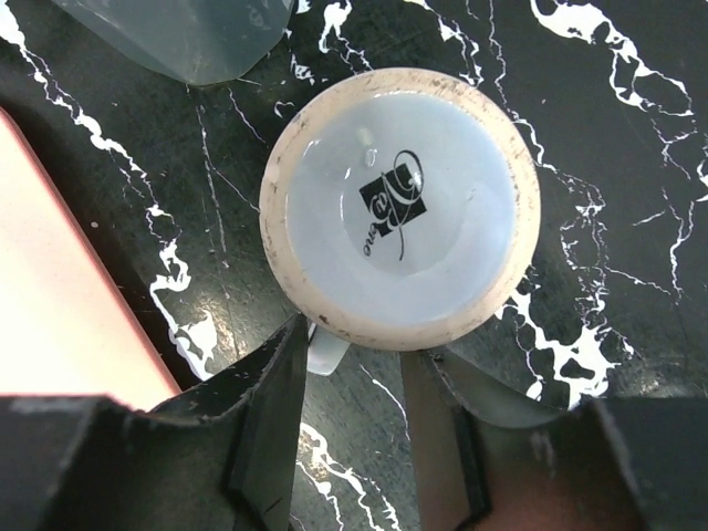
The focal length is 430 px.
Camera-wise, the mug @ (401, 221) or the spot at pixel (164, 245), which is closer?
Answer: The mug @ (401, 221) is closer.
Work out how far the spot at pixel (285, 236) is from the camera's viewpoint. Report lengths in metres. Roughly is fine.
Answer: The depth is 0.12 metres.
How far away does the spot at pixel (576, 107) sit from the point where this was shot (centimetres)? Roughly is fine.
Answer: It's 19 centimetres away.
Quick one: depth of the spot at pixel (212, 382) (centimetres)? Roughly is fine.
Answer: 9 centimetres, roughly.
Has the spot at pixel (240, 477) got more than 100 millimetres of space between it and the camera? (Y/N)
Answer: N.
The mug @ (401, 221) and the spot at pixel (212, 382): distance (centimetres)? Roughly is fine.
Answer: I get 7 centimetres.
